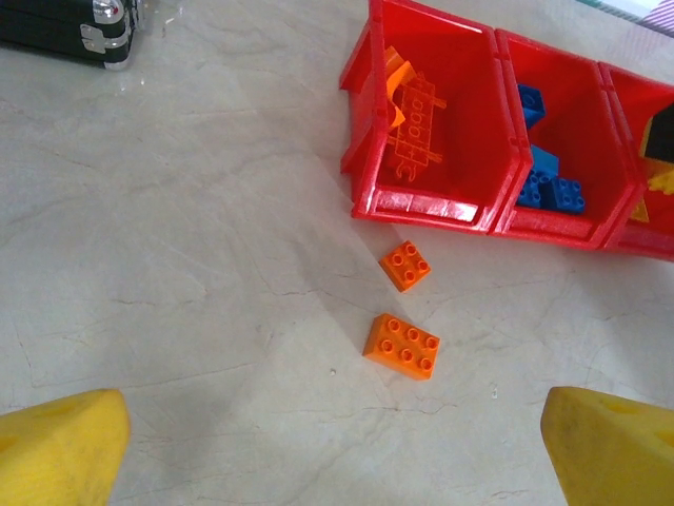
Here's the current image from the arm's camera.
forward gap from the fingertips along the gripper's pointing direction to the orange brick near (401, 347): 6.6 inches.
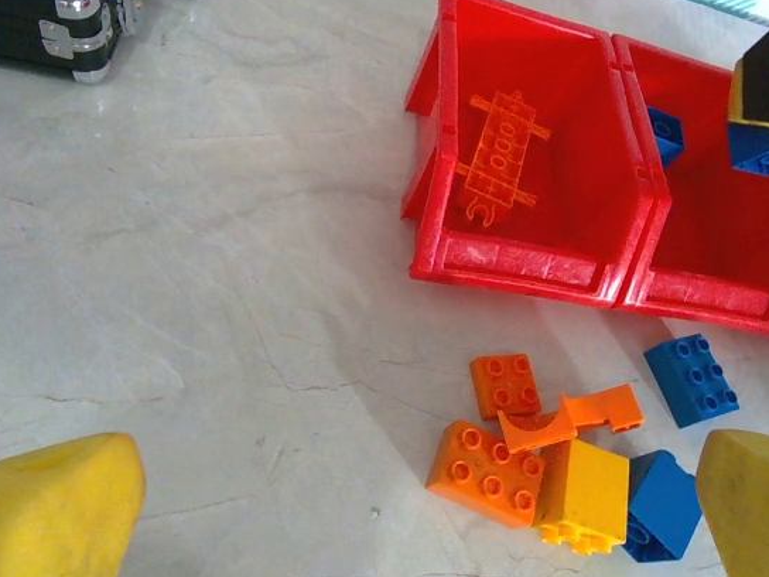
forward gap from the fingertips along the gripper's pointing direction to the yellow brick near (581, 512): 4.0 inches.
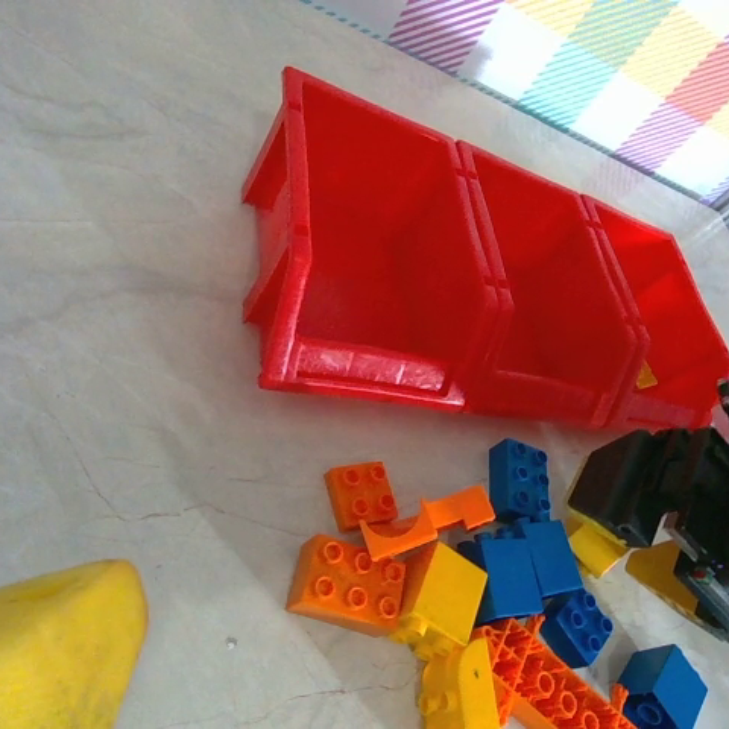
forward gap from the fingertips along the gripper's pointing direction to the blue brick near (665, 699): 5.6 inches.
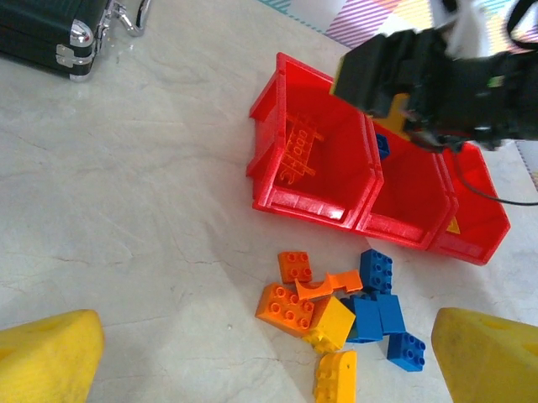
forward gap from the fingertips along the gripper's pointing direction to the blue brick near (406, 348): 6.9 inches.
